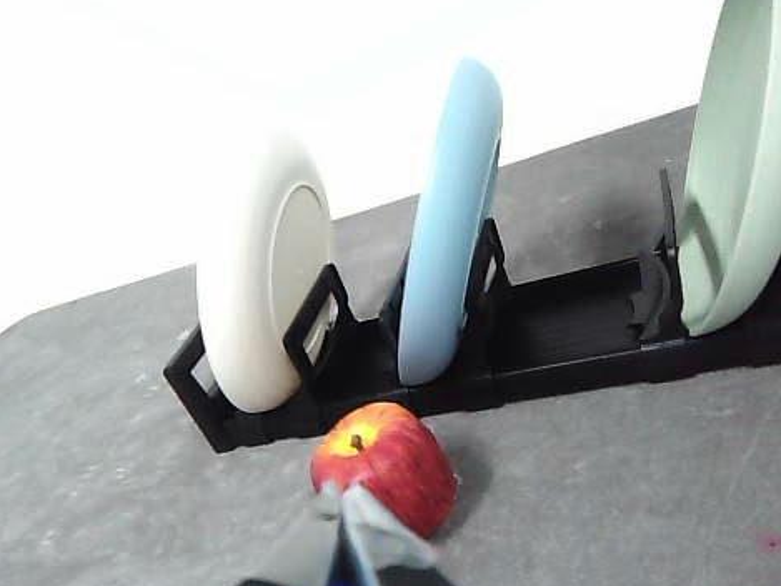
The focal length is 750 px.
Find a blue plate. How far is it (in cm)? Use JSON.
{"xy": [457, 198], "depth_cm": 37.1}
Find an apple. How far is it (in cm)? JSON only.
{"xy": [380, 448], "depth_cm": 36.9}
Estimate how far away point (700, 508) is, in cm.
34.0
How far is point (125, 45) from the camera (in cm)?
80.6
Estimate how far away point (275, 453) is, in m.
0.52
